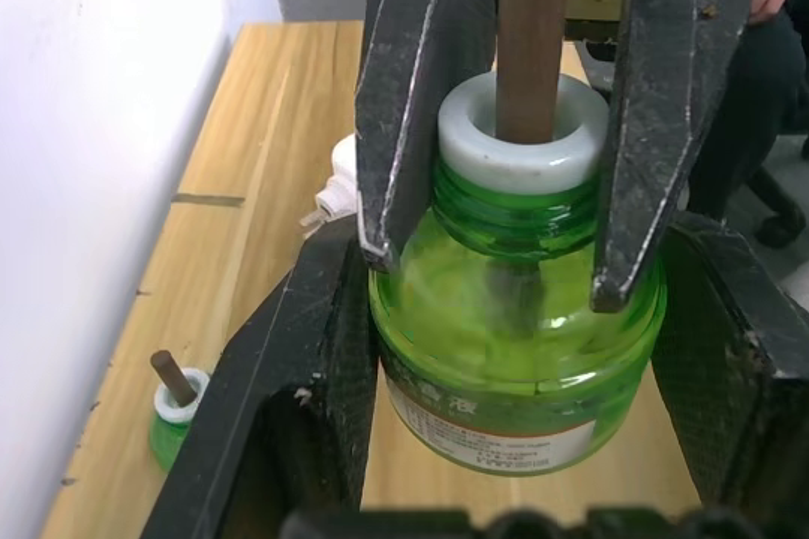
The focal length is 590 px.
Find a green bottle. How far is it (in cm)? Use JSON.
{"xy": [513, 381], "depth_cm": 6.7}
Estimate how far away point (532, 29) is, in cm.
6.0
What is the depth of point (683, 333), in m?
0.07
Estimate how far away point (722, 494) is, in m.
0.07
